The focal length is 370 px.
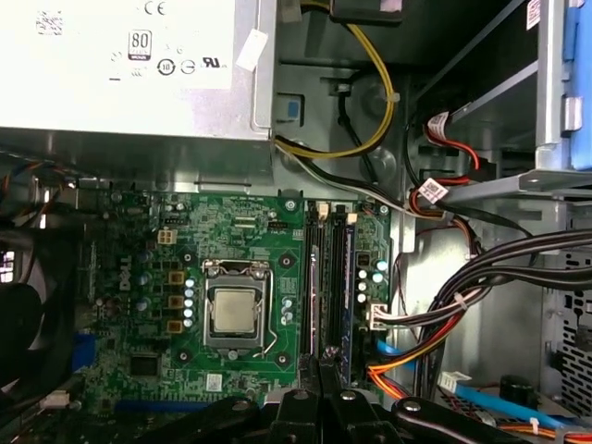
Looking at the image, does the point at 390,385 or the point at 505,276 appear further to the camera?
the point at 390,385

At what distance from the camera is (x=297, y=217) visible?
11.15 inches

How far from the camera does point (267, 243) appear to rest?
282 millimetres

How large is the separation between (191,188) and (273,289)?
0.331 ft

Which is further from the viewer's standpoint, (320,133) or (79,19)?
(320,133)

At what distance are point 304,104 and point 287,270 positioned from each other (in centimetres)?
13.3

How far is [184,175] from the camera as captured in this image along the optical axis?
0.249m

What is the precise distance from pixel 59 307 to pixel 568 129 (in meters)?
0.276

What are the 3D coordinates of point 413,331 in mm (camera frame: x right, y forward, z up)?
(92, 283, -81)

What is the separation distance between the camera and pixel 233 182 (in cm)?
28.3

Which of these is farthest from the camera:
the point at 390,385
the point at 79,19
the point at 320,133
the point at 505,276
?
the point at 320,133

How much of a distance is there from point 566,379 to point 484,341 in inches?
2.72

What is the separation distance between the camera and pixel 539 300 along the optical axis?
31.1 cm

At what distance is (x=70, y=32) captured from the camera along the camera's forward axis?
0.137 meters

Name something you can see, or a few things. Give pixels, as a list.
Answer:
- cables (499, 268)

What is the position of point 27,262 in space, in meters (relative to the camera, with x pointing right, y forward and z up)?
(-0.144, 0.196, -0.019)

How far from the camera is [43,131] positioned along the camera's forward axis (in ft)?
0.465

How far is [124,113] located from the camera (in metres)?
0.138
